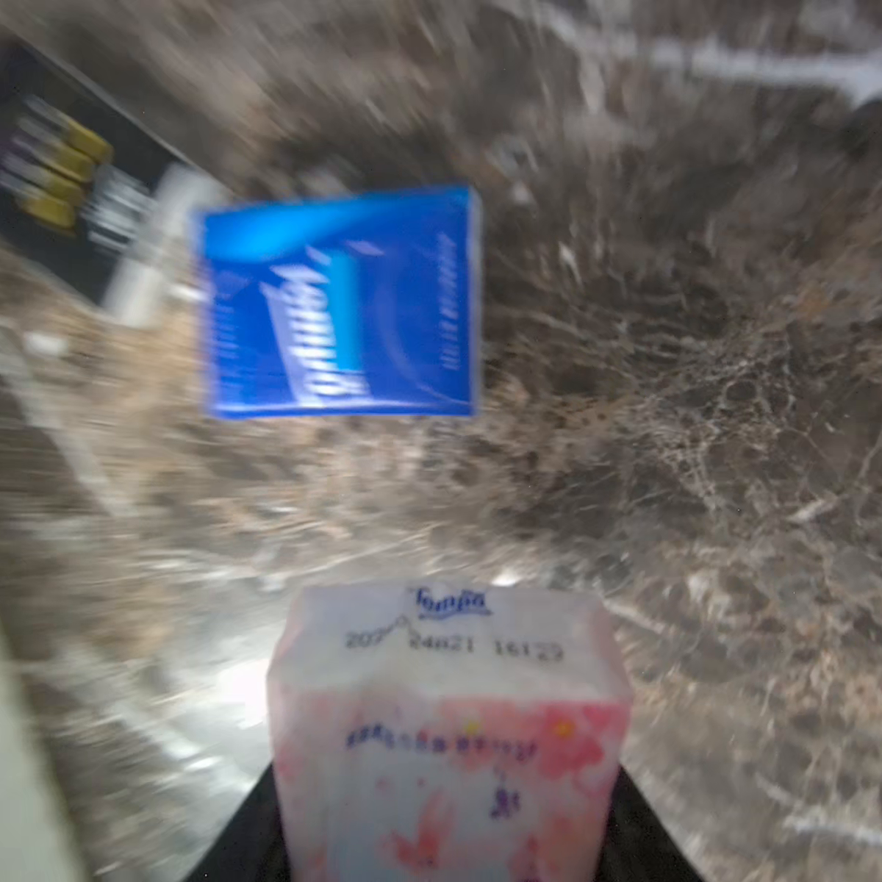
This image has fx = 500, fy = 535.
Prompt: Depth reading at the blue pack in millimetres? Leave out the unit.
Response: 128

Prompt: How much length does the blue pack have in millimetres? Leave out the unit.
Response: 74

